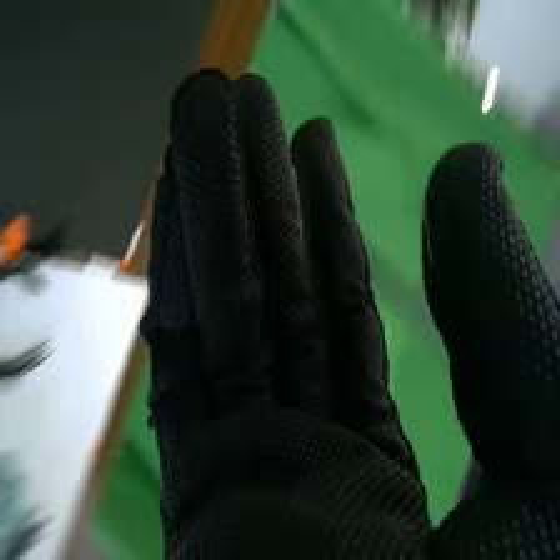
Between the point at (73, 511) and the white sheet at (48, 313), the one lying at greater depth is the point at (73, 511).
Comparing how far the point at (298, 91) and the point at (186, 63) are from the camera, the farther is the point at (298, 91).
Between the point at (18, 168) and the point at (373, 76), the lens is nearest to the point at (18, 168).
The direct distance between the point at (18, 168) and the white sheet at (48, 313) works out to 9.7 cm.
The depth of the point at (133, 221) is 33.2 cm.
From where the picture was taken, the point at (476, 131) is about 140.0 cm away.
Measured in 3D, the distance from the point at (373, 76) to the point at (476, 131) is 55.2 cm.
